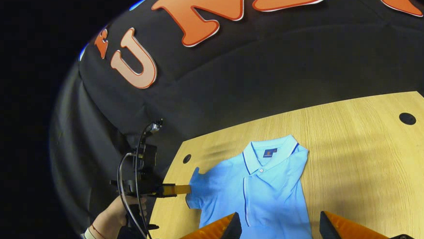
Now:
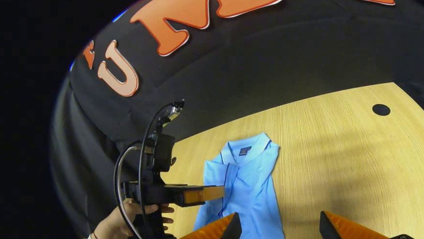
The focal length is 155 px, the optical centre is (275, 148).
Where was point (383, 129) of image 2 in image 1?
[409, 138]
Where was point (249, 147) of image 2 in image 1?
[274, 148]
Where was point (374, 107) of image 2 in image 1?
[401, 115]
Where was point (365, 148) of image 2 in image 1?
[394, 156]
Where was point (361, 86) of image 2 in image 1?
[386, 93]
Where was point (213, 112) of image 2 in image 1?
[236, 110]
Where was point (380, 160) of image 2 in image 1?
[407, 169]
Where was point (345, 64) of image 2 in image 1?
[375, 70]
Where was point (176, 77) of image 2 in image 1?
[200, 70]
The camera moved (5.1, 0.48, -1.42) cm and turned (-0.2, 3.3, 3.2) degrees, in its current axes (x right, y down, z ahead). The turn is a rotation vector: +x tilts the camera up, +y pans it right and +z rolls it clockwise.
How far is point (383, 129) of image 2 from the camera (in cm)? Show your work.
Match in image 1: (409, 138)
Lens distortion: too large to triangulate
Depth ≈ 32.4 cm
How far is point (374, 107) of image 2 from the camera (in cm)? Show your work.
Match in image 1: (401, 115)
Lens distortion: too large to triangulate
Depth ≈ 37.3 cm
